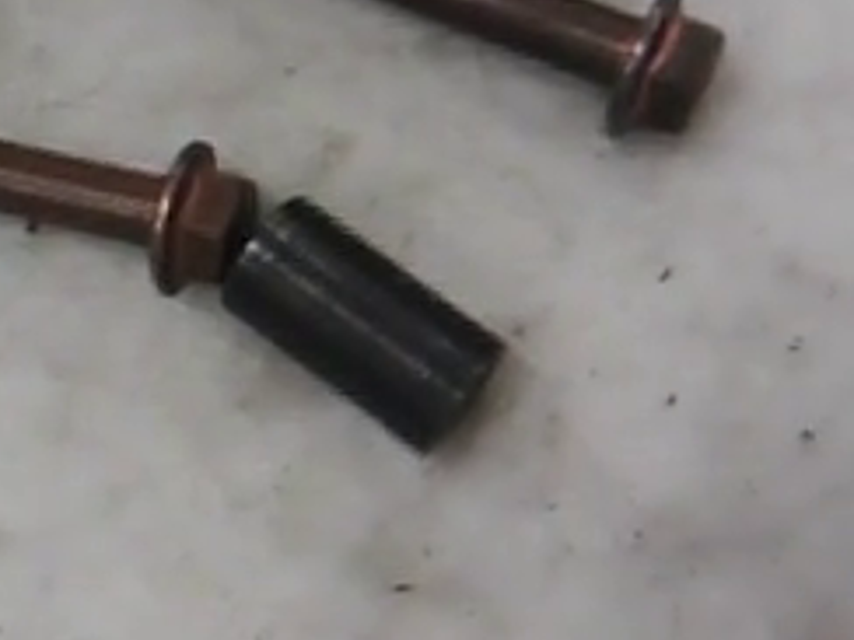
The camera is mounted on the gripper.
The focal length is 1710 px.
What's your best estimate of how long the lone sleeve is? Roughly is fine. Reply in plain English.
In the real world, the longest dimension of the lone sleeve is about 0.04 m.
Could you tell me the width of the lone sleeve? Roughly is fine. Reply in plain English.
For the lone sleeve, the width is 0.02 m.
